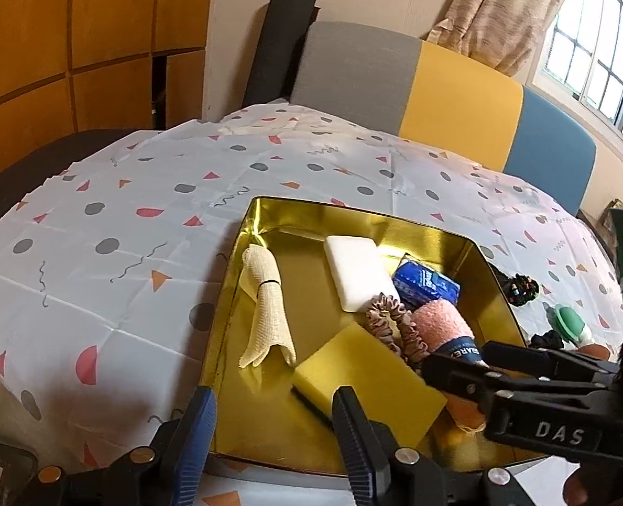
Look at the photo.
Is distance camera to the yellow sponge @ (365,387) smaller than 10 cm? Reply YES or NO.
NO
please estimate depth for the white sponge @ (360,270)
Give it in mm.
Its depth is about 319 mm.
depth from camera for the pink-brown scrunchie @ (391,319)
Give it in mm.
I'd estimate 283 mm.
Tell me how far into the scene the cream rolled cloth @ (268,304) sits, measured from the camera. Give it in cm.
The depth is 24.0 cm.
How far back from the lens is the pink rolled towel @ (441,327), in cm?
Roughly 26.0 cm.
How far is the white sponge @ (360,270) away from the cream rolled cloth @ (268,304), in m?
Just about 0.115 m.
